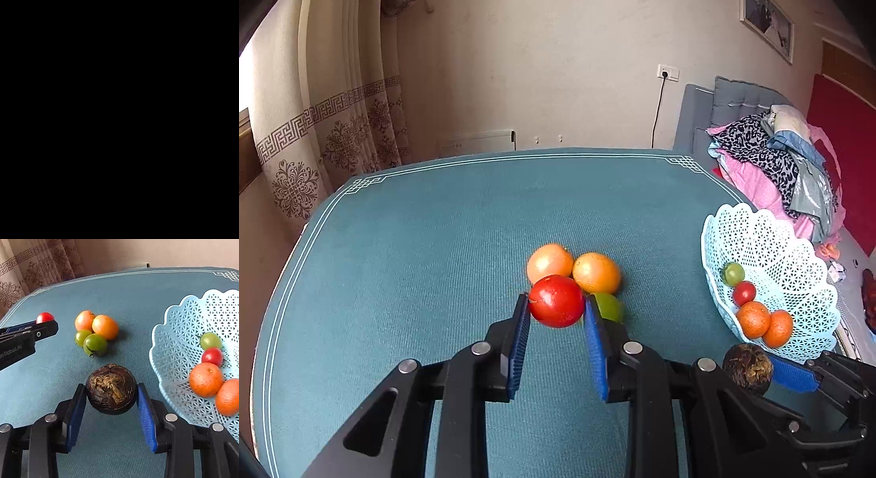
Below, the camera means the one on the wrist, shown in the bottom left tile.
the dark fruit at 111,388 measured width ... 37 mm
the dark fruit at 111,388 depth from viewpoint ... 105 mm
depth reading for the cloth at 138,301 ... 322 mm
